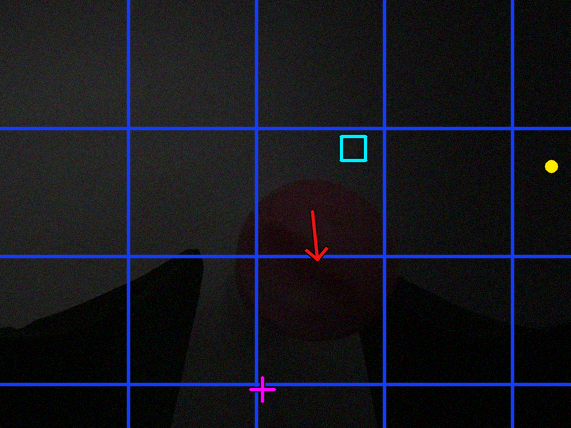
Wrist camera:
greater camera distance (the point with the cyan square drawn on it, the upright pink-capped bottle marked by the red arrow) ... The point with the cyan square drawn on it
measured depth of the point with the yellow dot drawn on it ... 0.250 m
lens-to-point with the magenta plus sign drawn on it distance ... 0.187 m
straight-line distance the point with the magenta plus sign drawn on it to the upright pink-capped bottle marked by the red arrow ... 0.140 m
